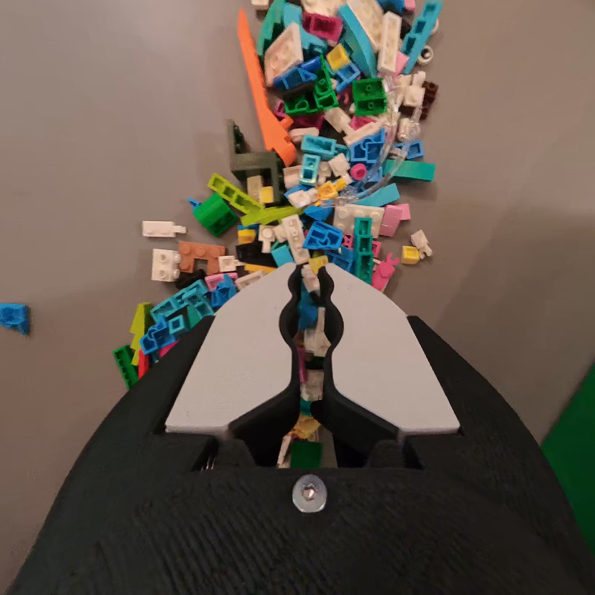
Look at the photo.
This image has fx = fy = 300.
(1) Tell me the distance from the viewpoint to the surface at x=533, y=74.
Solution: 0.141 meters
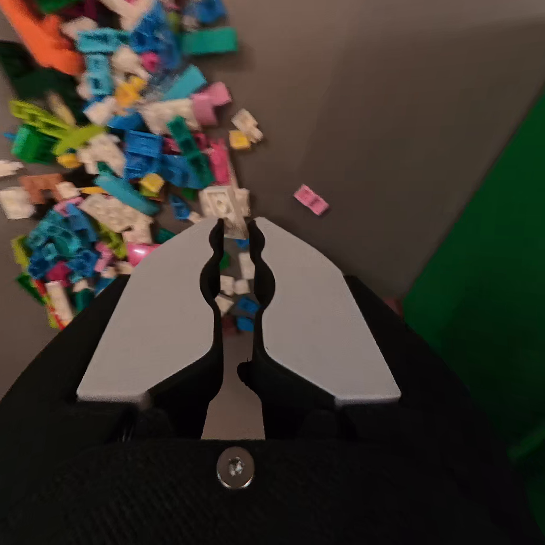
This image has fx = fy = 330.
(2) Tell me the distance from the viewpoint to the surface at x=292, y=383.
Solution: 0.071 meters
